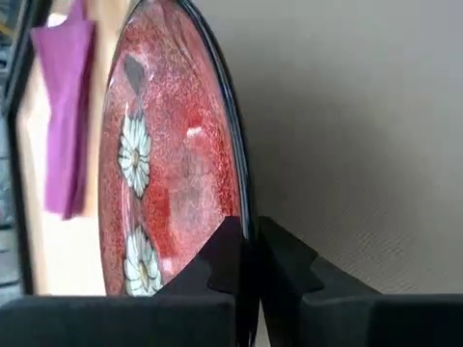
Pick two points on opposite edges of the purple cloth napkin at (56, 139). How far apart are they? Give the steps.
True size ≈ 25.8 cm
Edge pixels: (53, 211), (63, 23)
Size in the image = √((63 − 53)² + (211 − 23)²) = 188 px
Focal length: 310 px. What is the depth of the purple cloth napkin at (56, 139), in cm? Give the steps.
Distance from the camera = focal length × true size ÷ size in the image = 310 × 25.8 ÷ 188 = 42.5 cm
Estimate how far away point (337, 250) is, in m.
0.147
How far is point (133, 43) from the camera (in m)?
0.174
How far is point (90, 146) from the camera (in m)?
0.372
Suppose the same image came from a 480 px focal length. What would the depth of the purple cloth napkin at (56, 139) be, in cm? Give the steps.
Distance from the camera = focal length × true size ÷ size in the image = 480 × 25.8 ÷ 188 = 65.9 cm
